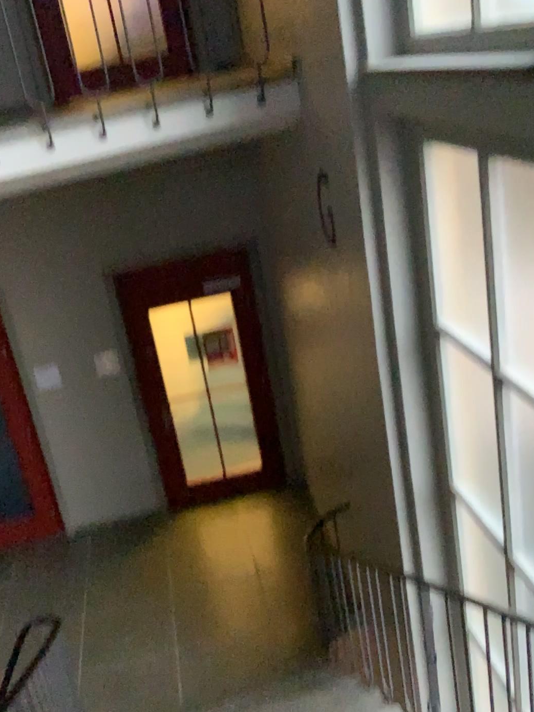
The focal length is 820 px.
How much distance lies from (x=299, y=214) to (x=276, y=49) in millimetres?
944

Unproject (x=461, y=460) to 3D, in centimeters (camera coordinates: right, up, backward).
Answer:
(96, -52, -410)

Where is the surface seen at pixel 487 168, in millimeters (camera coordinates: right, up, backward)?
(759, 644, -2883)

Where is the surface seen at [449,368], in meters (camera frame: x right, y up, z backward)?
(0.88, -0.06, -3.99)

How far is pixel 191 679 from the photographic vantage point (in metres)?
4.93

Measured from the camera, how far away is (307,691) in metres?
4.52

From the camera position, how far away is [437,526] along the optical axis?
4.18 metres

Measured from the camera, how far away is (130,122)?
4.29m

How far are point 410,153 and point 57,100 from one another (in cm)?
178

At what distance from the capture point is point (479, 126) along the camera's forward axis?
2.52 meters

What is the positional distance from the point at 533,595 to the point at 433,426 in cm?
103

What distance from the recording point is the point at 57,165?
13.6ft

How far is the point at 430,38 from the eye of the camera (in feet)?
10.3

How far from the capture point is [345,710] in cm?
416

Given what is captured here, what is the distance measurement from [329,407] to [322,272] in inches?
34.7

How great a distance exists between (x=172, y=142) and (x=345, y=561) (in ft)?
8.35

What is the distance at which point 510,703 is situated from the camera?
308cm

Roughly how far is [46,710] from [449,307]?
266 centimetres
